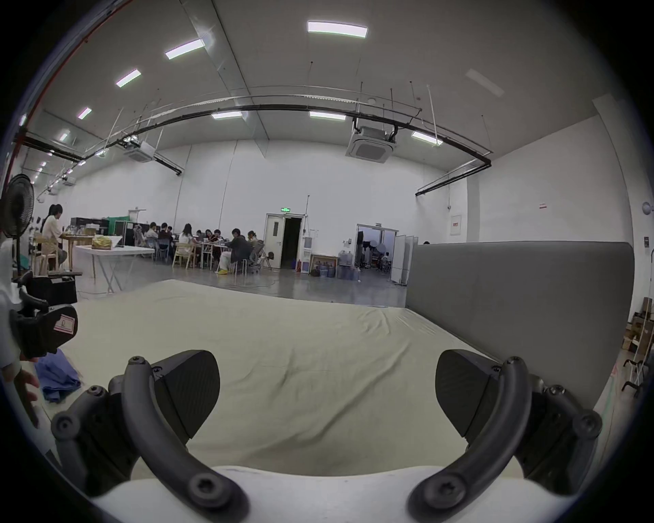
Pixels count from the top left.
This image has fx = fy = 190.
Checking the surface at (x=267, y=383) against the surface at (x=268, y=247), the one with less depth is the surface at (x=267, y=383).
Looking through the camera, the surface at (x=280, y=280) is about 5.04 metres away.
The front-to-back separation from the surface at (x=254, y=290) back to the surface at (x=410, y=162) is 3.86 metres.
